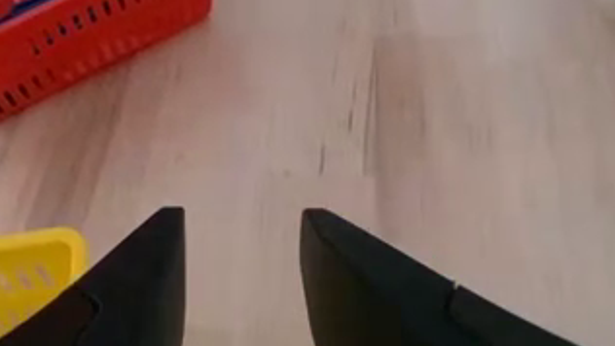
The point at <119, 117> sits 27.3 centimetres from the camera.
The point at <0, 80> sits 25.1 centimetres from the camera.
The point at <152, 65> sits 28.9 centimetres from the camera.
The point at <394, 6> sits 30.0 centimetres from the camera.
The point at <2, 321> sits 20.1 centimetres from the camera.
